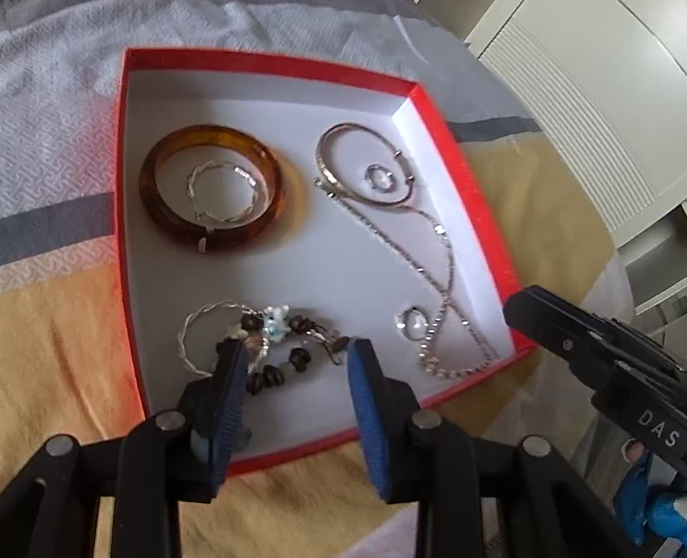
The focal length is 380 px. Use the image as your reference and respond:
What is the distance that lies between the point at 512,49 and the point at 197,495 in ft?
4.10

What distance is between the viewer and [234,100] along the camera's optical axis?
8.22 inches

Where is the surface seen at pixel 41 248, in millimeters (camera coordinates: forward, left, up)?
(127, 132, 11)

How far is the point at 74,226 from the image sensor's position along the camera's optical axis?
5.44 inches

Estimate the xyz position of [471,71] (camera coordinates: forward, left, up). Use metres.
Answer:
(0.400, -0.167, 0.253)

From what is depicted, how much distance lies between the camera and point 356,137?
0.810 ft

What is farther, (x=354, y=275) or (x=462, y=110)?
(x=462, y=110)

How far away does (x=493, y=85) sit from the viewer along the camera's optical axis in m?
0.41

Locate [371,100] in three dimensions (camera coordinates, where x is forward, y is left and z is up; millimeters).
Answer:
(252, -23, 129)

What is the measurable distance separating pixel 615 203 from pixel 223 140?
3.583 ft

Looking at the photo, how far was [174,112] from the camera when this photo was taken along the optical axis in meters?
0.18

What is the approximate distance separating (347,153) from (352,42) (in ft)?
0.49

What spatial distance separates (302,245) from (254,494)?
12.4 cm

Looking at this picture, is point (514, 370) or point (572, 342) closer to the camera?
point (572, 342)

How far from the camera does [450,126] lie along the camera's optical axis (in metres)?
0.30

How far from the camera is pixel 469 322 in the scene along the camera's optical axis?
0.23 m

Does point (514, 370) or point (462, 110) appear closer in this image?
point (514, 370)

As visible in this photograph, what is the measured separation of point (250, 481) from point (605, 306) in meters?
0.36

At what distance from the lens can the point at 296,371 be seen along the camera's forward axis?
165 mm

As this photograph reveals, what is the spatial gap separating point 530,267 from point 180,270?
0.825ft

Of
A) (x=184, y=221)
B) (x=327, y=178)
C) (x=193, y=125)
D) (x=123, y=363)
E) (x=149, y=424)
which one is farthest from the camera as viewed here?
(x=327, y=178)

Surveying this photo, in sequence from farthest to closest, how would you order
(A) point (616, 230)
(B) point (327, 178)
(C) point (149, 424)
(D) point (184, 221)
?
1. (A) point (616, 230)
2. (B) point (327, 178)
3. (D) point (184, 221)
4. (C) point (149, 424)

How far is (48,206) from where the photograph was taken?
0.13 meters
